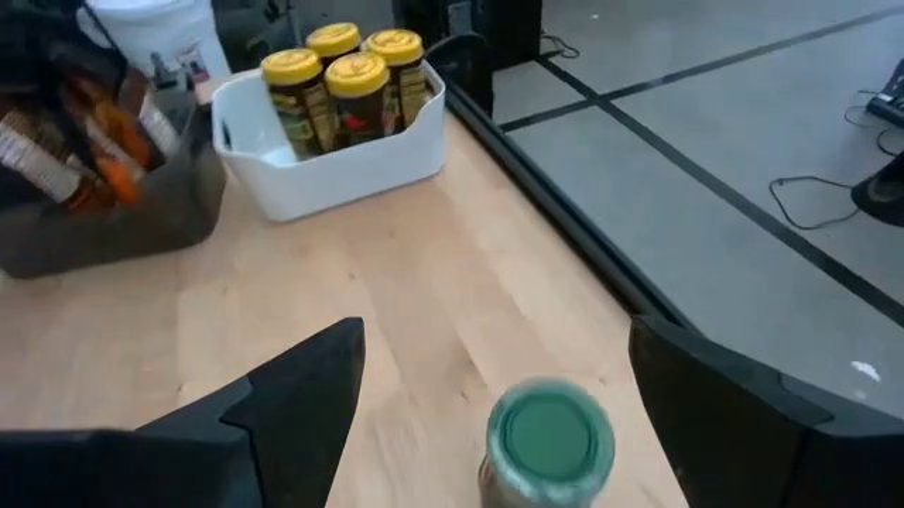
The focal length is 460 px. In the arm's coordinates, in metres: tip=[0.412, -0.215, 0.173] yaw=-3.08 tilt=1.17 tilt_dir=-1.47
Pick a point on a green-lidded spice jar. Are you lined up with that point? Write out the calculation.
Green-lidded spice jar: pixel (551, 438)
Spot straight below the gripper: (505, 454)
Gap right in the image ≈ 0.016 m
Gap up in the image ≈ 0.005 m
Image right, in the arm's axes = (cos(yaw), sin(yaw)) = (cos(-3.08), sin(-3.08)) = (-0.998, -0.062)
Image up, in the arm's axes = (-sin(yaw), cos(yaw)) = (0.062, -0.998)
Move = gap right × image right + gap up × image up = 0.016 × (-0.998, -0.062) + 0.005 × (0.062, -0.998) = (-0.016, -0.006) m
Target = tip + move = (0.412, -0.215) + (-0.016, -0.006) = (0.396, -0.221) m
Length of the move = √((-0.016)² + (-0.006)²) = 0.017 m
Lined up (within 0.02 m)? 0.017 < 0.02, so yes
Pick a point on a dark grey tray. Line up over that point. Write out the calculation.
Dark grey tray: pixel (54, 240)
Spot straight below the gripper: (505, 454)
Gap right in the image ≈ -0.347 m
Gap up in the image ≈ 0.207 m
Image right, in the arm's axes = (cos(yaw), sin(yaw)) = (cos(-3.08), sin(-3.08)) = (-0.998, -0.062)
Image up, in the arm's axes = (-sin(yaw), cos(yaw)) = (0.062, -0.998)
Move = gap right × image right + gap up × image up = -0.347 × (-0.998, -0.062) + 0.207 × (0.062, -0.998) = (0.359, -0.185) m
Target = tip + move = (0.412, -0.215) + (0.359, -0.185) = (0.771, -0.400) m
Length of the move = √(0.359² + (-0.185)²) = 0.404 m
Lined up already (within 0.02 m)? 0.404 ≥ 0.02, so no
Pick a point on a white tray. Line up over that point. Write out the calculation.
White tray: pixel (297, 188)
Spot straight below the gripper: (505, 454)
Gap right in the image ≈ -0.158 m
Gap up in the image ≈ 0.255 m
Image right, in the arm's axes = (cos(yaw), sin(yaw)) = (cos(-3.08), sin(-3.08)) = (-0.998, -0.062)
Image up, in the arm's axes = (-sin(yaw), cos(yaw)) = (0.062, -0.998)
Move = gap right × image right + gap up × image up = -0.158 × (-0.998, -0.062) + 0.255 × (0.062, -0.998) = (0.173, -0.245) m
Target = tip + move = (0.412, -0.215) + (0.173, -0.245) = (0.585, -0.460) m
Length of the move = √(0.173² + (-0.245)²) = 0.300 m
Lined up already (within 0.02 m)? 0.300 ≥ 0.02, so no
